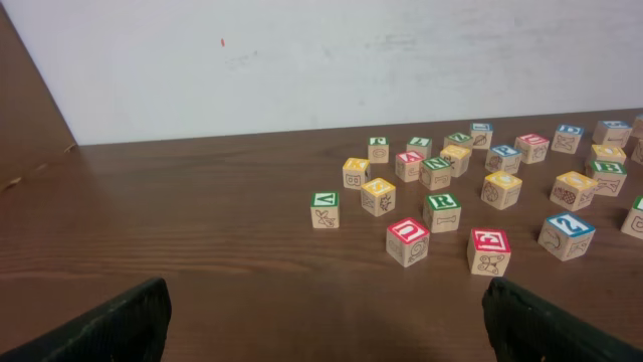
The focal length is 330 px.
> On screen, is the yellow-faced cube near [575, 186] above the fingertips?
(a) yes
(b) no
(a) yes
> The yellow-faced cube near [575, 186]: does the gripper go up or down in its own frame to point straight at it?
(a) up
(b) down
(b) down
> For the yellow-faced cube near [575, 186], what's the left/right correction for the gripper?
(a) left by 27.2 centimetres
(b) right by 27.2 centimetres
(b) right by 27.2 centimetres
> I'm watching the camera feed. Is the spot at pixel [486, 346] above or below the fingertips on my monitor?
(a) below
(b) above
(a) below
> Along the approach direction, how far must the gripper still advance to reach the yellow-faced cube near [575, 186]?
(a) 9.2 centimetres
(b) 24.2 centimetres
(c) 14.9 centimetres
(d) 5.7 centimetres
(b) 24.2 centimetres
